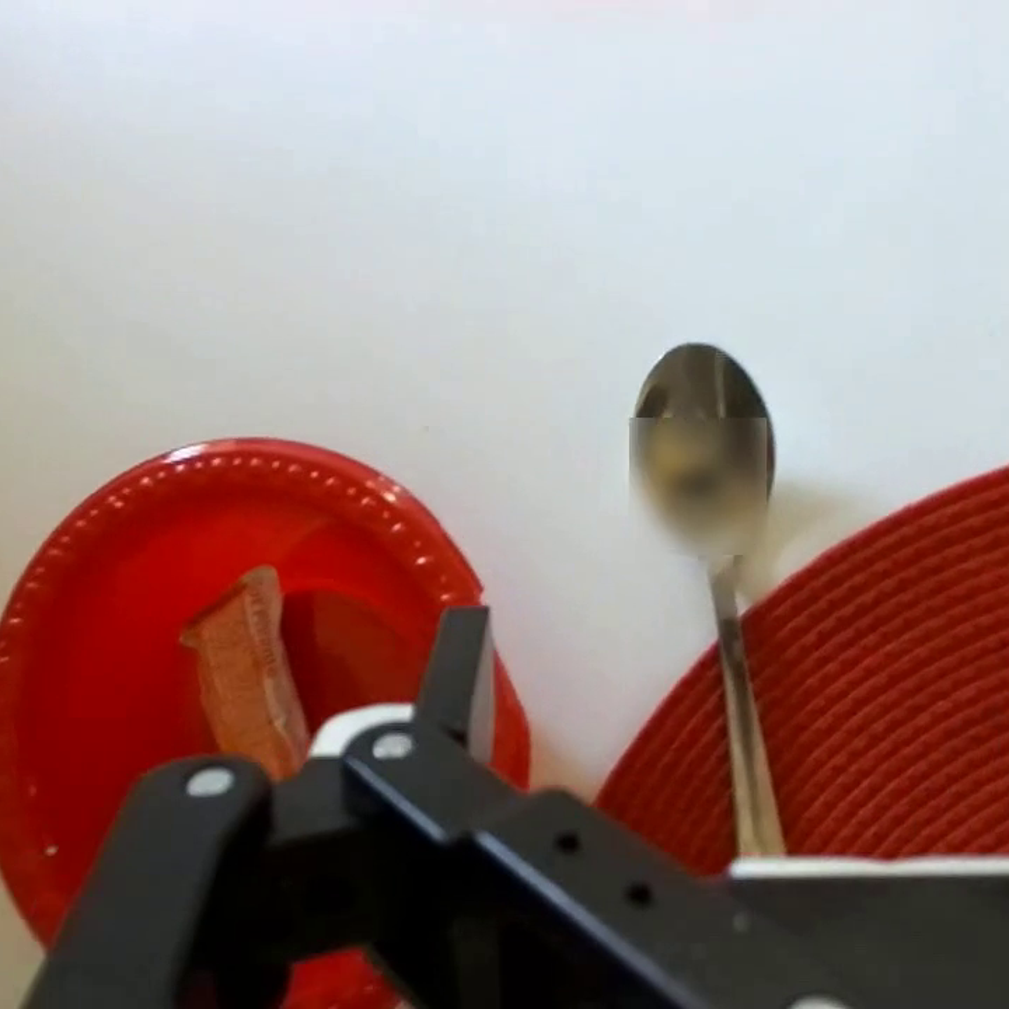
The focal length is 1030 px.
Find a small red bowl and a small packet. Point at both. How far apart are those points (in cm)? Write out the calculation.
Small red bowl: at (86, 659), depth ~ 27.9 cm
Small packet: at (251, 673), depth ~ 28.7 cm
Offset in the image plane ~ 4.3 cm
Depth offset = 28.7 - 27.9 = 0.8 cm
Total distance = sqrt(offset in the image plane**2 + depth offset**2) = sqrt(4.3**2 + 0.8**2) = 4.4 cm
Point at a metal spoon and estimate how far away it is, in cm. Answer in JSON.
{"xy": [751, 730], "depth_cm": 26.0}
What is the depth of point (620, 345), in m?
0.286
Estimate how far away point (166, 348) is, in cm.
31.8
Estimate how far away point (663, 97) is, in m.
0.287
